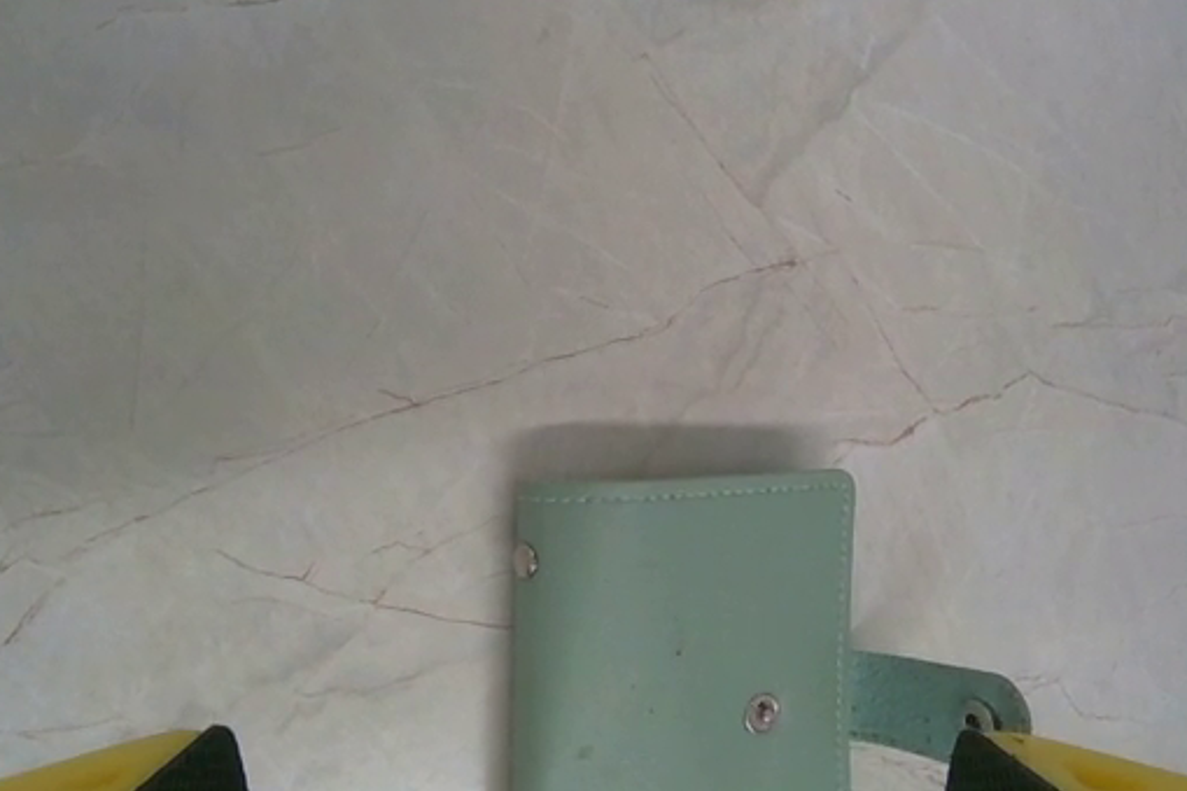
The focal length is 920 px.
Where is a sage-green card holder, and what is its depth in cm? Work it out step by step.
Location: (691, 689)
Endpoints: (512, 740), (1027, 717)
Size in pixels = sqrt((1027 - 512)^2 + (740 - 717)^2) = 516 px
Real size ≈ 10.3 cm
Depth = focal length * real size / size in pixels = 920 * 10.3 / 516 = 18.4 cm
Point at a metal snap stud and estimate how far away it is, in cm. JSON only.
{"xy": [766, 710], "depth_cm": 19.6}
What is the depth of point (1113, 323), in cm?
26.3
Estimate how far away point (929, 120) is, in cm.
23.4
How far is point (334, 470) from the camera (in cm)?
17.6
